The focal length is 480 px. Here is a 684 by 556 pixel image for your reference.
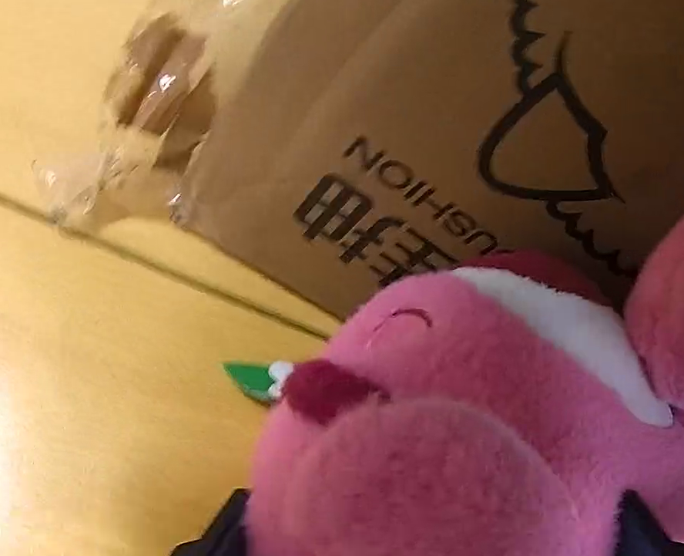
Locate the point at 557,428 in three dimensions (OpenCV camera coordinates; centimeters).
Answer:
(4.2, 2.9, 8.3)

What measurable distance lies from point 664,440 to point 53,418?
17.7 cm

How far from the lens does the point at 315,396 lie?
0.094 metres

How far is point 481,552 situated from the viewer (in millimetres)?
72

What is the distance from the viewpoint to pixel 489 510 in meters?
0.074

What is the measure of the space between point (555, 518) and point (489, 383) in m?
0.030

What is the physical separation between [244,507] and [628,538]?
84 mm

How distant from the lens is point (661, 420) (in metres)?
0.091

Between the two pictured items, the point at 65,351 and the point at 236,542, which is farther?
the point at 65,351

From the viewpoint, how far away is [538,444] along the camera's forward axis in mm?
81

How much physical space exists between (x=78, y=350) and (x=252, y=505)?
90 mm

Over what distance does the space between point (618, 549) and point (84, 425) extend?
6.15 inches

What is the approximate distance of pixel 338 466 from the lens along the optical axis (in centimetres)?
8.1

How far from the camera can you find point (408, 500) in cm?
7.6

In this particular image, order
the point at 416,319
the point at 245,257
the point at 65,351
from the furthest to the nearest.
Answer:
the point at 245,257
the point at 65,351
the point at 416,319

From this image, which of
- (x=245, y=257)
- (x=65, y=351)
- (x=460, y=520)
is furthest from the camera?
(x=245, y=257)

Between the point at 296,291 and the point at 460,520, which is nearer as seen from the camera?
the point at 460,520

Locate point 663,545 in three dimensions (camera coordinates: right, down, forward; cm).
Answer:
(5.9, 4.9, 6.3)

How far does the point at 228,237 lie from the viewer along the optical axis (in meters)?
0.190

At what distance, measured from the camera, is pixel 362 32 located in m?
0.124

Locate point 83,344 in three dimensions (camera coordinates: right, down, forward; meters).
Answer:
(-0.090, 0.018, 0.146)

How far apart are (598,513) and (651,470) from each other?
0.021 metres

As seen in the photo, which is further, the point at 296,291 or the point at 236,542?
the point at 296,291
